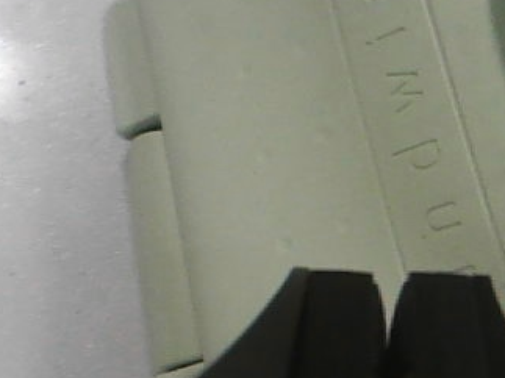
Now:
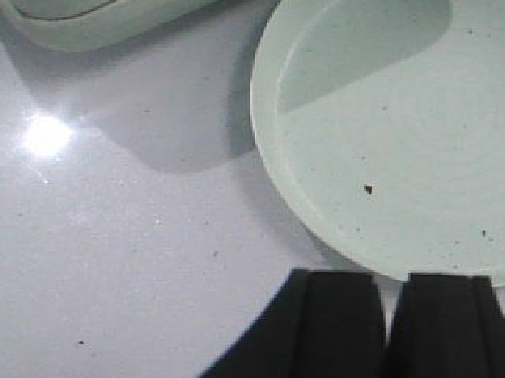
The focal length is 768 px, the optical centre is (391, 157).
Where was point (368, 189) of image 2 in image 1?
out of view
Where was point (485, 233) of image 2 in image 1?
out of view
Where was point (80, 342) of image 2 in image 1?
out of view
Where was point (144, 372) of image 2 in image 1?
out of view
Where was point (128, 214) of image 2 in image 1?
out of view
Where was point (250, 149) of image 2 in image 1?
out of view
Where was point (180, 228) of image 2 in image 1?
out of view
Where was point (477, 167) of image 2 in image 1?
out of view
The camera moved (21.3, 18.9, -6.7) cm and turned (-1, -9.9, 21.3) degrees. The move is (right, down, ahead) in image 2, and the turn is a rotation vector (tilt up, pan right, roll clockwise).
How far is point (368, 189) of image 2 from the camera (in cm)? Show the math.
Match in image 1: out of view, so can't triangulate
Estimated depth ≈ 35.2 cm
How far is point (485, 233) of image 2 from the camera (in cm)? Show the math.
Match in image 1: out of view, so can't triangulate
Estimated depth ≈ 34.7 cm
